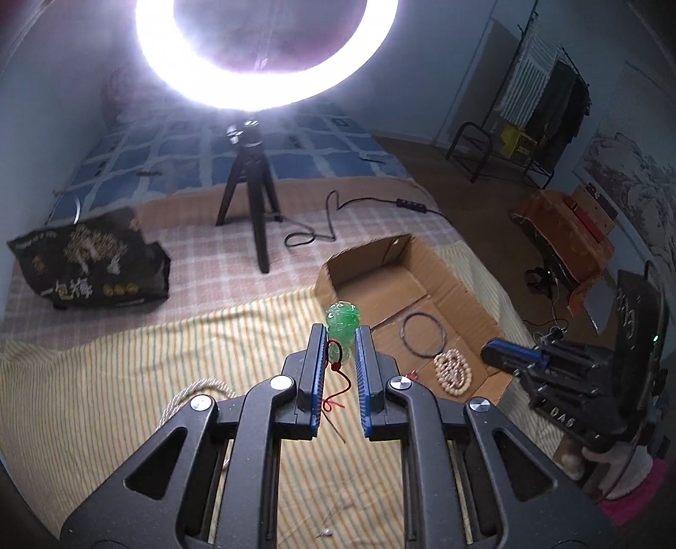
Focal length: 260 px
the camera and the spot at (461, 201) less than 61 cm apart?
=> no
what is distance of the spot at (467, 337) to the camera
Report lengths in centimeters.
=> approx. 34.0 cm
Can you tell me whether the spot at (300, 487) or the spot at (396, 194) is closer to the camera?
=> the spot at (300, 487)
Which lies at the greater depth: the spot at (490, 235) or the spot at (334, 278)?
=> the spot at (490, 235)
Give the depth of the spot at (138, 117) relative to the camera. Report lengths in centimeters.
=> approx. 62.9 cm
